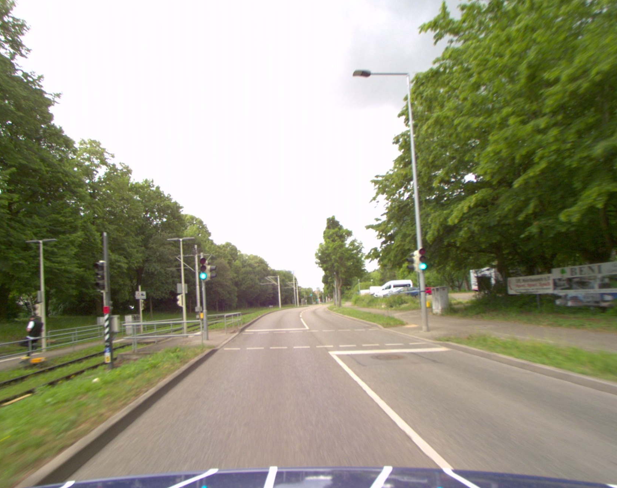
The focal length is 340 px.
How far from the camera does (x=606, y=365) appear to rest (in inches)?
246

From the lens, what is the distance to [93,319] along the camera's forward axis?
30554mm

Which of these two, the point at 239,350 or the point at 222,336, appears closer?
the point at 239,350

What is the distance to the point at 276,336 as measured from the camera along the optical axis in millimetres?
14913

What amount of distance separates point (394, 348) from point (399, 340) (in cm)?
189

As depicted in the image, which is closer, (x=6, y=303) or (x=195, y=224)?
(x=6, y=303)

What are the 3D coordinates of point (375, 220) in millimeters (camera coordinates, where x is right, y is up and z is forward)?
(4054, 1336, 22415)

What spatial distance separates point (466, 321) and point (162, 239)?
32995mm

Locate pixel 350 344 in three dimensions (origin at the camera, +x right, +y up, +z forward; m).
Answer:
(1.41, -3.52, 11.62)

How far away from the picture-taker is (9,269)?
1947 cm

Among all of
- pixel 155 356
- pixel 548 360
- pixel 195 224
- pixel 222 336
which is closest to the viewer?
pixel 548 360

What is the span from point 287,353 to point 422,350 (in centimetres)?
400

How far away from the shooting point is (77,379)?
890 cm

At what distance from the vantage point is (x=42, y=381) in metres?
8.70

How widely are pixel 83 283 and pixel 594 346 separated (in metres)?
31.6

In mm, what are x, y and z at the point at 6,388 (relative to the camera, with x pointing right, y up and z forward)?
(-8283, -3854, 7945)

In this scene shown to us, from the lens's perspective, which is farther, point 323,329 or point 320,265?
point 320,265

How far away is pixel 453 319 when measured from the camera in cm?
1722

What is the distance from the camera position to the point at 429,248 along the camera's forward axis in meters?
15.7

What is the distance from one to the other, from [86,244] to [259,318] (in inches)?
671

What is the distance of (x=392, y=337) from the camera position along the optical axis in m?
13.5

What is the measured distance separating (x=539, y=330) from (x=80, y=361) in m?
16.5

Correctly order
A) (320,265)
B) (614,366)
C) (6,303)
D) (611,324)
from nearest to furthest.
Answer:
(614,366) → (611,324) → (6,303) → (320,265)
